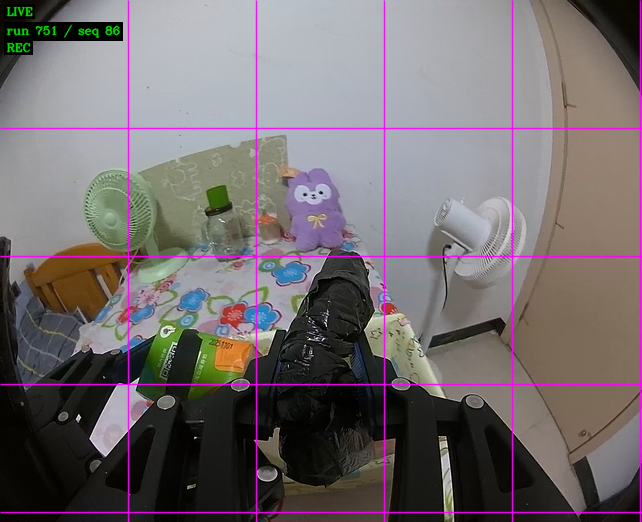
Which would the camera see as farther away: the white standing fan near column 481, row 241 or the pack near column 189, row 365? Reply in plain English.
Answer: It would be the white standing fan.
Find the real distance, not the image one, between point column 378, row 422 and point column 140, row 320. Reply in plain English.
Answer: Around 21.6 inches.
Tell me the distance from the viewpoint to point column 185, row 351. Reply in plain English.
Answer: Close to 4.7 inches.
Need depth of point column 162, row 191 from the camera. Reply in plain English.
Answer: Its depth is about 23.9 inches.
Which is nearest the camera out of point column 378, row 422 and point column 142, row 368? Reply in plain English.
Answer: That's point column 378, row 422.
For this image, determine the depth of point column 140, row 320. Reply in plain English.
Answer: 16.9 inches or so.
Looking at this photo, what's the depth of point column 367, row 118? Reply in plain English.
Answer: Approximately 22.4 inches.
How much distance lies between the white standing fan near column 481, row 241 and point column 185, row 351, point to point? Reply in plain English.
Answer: Best guess: 27.8 inches.
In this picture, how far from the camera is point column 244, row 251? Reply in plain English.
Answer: 24.6 inches.
